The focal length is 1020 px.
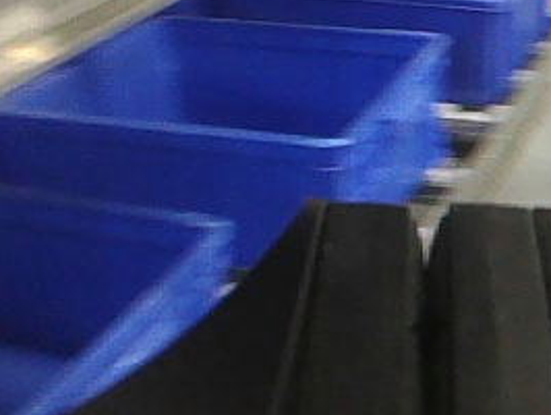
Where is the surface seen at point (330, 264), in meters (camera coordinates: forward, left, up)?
(0.107, -0.006, -0.006)

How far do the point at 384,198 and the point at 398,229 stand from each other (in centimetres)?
85.6

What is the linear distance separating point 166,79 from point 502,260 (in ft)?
3.470

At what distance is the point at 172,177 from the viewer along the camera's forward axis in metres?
0.984

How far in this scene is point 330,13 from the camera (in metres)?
1.109

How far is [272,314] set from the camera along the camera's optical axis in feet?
0.322

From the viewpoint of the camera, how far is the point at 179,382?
0.087m

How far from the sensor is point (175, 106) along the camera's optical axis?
117.2cm

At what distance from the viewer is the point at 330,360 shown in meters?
0.093

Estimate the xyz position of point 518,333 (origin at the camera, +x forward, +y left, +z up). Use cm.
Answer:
(9.5, -2.2, -1.2)

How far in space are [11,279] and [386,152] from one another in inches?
13.57

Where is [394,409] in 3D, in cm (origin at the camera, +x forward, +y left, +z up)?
(8.7, -1.0, -1.7)

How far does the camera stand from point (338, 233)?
0.114 metres

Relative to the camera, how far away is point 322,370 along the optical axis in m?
0.091

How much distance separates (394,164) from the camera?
98.1cm
